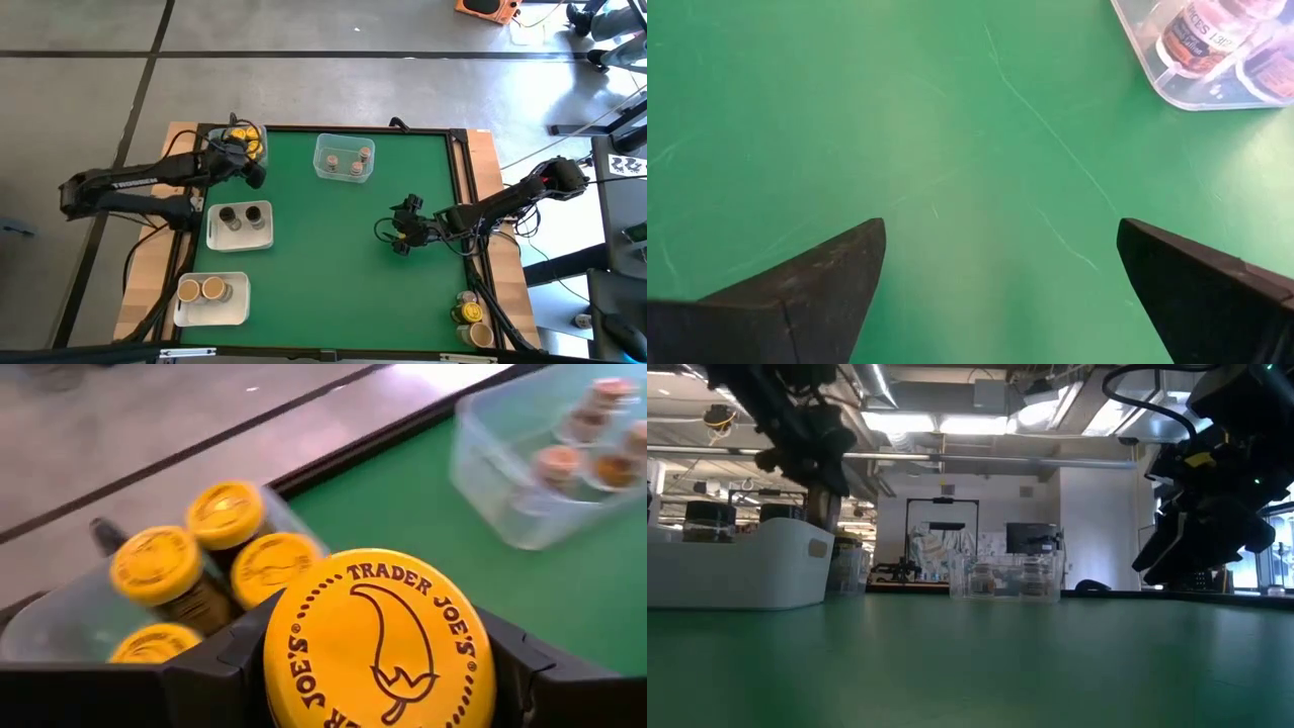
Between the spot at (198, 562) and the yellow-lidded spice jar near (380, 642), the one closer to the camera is the yellow-lidded spice jar near (380, 642).
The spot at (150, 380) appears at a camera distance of 75.1 in.
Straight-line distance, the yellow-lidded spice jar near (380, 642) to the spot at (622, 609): 12.3 in.
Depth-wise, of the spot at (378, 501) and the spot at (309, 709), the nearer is the spot at (309, 709).
